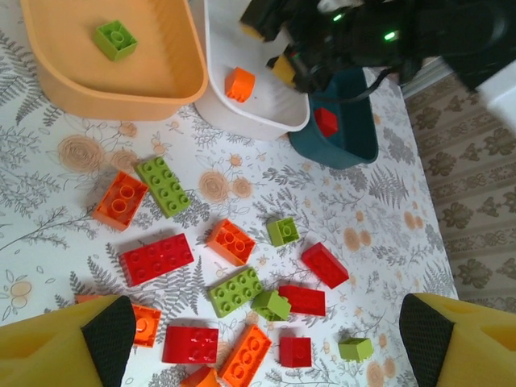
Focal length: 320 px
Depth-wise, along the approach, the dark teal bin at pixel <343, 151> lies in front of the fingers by 37 centimeters.
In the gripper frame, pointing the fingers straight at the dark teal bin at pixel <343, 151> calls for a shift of 12 centimeters right and 7 centimeters down.
